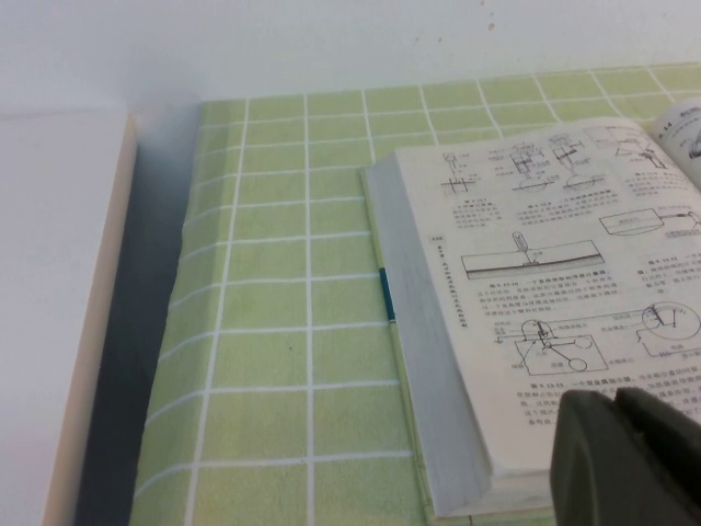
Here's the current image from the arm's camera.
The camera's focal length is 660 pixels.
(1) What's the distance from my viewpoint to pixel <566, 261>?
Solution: 36.5 cm
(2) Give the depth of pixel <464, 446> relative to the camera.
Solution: 27.9 cm
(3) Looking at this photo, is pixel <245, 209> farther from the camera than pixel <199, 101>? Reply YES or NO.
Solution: NO
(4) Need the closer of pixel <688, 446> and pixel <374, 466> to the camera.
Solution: pixel <688, 446>
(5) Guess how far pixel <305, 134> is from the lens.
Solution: 53.7 cm
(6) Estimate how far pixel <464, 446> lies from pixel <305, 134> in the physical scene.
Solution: 32.9 cm
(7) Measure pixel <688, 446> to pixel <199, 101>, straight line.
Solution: 54.8 cm
